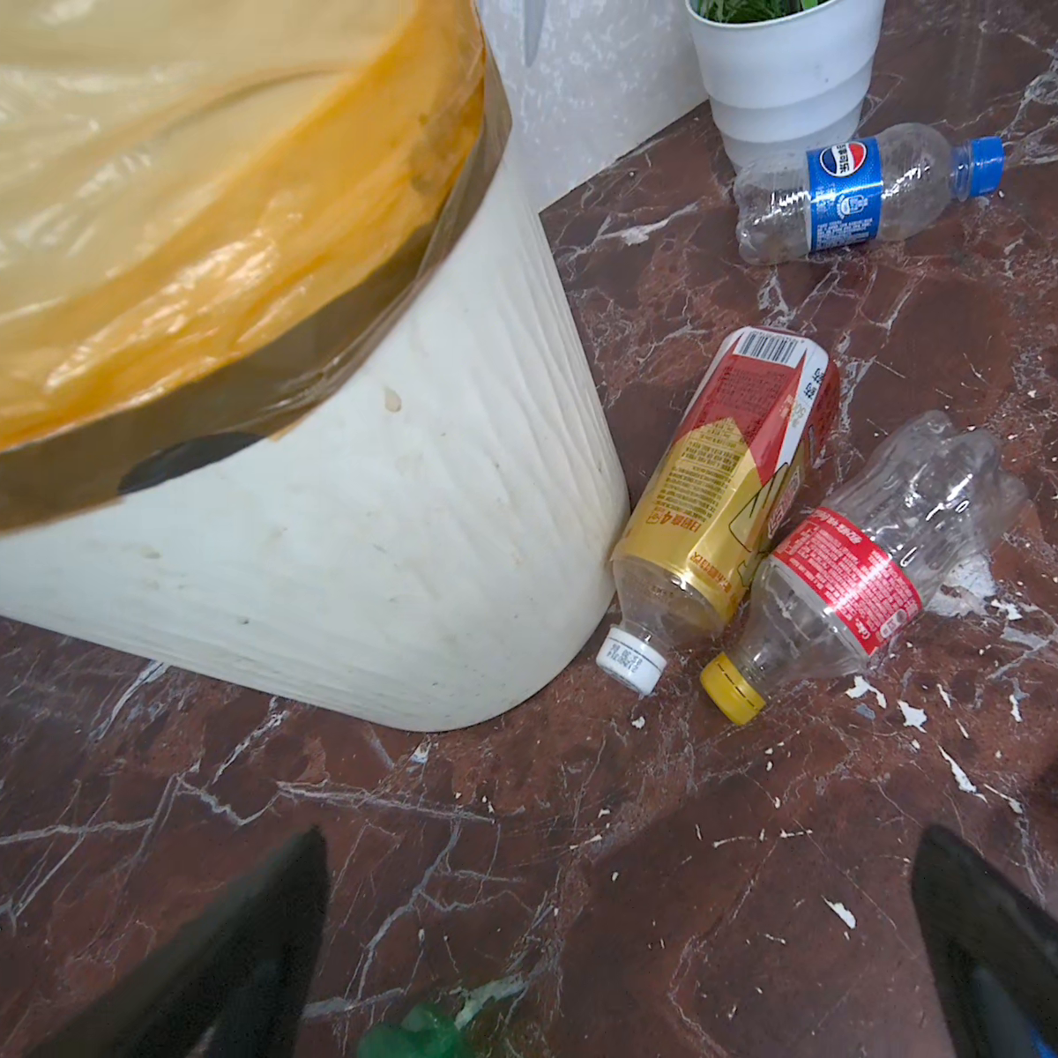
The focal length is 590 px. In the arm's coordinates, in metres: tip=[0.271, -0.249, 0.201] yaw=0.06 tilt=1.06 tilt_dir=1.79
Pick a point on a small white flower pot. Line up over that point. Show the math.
Small white flower pot: pixel (783, 71)
Going straight down, the gripper lands at: (738, 907)
Gap right in the picture ≈ 0.088 m
Gap up in the picture ≈ 0.419 m
Picture right, in the arm's axes = (cos(yaw), sin(yaw)) = (cos(0.06), sin(0.06)) = (0.998, 0.060)
Picture up, in the arm's axes = (-sin(yaw), cos(yaw)) = (-0.060, 0.998)
Move = gap right × picture right + gap up × picture up = 0.088 × (0.998, 0.060) + 0.419 × (-0.060, 0.998) = (0.063, 0.423) m
Goal = tip + move = (0.271, -0.249) + (0.063, 0.423) = (0.334, 0.174) m
Distance to move = √(0.063² + 0.423²) = 0.428 m
Lined up before the move (within 0.02 m)? 0.428 ≥ 0.02, so no
